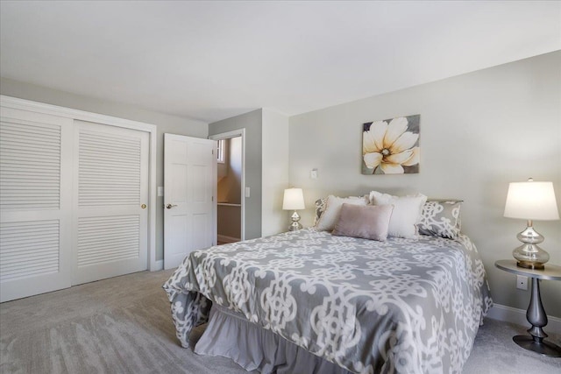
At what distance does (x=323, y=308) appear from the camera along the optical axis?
1239 millimetres

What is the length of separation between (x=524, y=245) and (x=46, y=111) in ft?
15.2

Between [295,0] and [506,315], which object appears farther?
[506,315]

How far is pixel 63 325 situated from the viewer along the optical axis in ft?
7.41

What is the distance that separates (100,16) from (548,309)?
3.99 metres

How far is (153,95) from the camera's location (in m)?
3.25

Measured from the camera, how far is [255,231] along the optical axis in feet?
12.4

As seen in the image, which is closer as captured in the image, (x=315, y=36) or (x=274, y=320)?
(x=274, y=320)

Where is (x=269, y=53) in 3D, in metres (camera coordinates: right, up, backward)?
(-0.09, 1.10, -2.26)

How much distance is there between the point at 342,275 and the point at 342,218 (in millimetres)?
1211

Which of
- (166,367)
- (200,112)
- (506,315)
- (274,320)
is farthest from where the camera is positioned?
(200,112)

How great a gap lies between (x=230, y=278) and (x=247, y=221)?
7.38 feet

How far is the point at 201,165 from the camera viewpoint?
14.1 feet

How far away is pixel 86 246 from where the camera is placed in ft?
10.8

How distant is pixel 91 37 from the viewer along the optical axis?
6.57 ft

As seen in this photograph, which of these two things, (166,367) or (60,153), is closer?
(166,367)

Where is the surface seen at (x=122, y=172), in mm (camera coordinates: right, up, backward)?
(-2071, 184, -3584)

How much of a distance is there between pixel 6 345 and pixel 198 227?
2445mm

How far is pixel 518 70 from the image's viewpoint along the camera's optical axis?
2350 mm

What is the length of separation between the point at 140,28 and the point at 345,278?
2.10m

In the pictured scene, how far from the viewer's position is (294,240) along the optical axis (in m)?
2.39

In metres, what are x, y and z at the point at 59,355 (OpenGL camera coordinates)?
(-1.50, -1.14, -1.85)

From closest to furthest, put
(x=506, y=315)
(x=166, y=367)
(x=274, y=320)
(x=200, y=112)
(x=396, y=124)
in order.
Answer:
(x=274, y=320)
(x=166, y=367)
(x=506, y=315)
(x=396, y=124)
(x=200, y=112)
